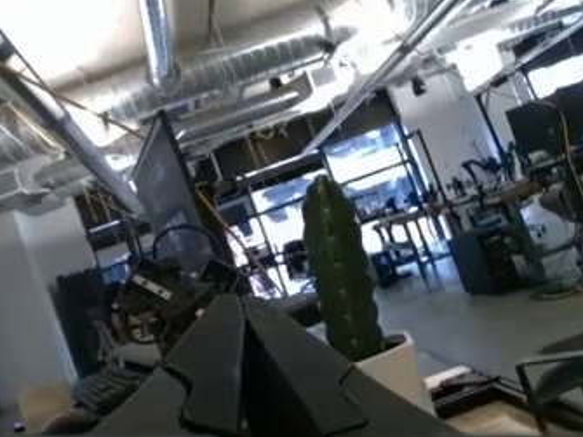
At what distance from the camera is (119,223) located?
5.19 meters

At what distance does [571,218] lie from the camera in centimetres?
507.3

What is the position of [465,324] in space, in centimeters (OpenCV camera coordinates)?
(125.7, 78.7, 445.8)

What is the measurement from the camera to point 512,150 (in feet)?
18.04

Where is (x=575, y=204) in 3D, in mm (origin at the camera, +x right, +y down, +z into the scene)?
(2264, -114, 5047)

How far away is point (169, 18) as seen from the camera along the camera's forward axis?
3.88 metres

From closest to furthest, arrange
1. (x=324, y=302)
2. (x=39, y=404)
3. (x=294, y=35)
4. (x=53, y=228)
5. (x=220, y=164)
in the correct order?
(x=324, y=302) → (x=39, y=404) → (x=294, y=35) → (x=53, y=228) → (x=220, y=164)

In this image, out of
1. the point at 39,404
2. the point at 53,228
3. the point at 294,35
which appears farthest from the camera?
the point at 53,228

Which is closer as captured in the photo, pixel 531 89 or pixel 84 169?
pixel 84 169

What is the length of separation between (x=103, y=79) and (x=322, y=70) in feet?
7.60

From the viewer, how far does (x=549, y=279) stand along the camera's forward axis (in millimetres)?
5020

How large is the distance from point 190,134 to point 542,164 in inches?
118.05

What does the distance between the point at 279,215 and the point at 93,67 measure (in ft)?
7.58

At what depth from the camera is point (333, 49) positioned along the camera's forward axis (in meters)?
4.86

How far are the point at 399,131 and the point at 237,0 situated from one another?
2347mm

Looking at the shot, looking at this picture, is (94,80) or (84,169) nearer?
(94,80)

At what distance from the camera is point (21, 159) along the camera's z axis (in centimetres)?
430.1

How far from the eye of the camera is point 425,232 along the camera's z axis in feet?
18.93

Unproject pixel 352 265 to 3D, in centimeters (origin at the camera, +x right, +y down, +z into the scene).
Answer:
(6.8, 5.5, 68.4)

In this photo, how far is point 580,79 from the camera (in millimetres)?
5212

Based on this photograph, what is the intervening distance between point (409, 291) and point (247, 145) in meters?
2.13

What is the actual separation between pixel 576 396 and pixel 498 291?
187.00 inches

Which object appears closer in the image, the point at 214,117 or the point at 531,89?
the point at 214,117
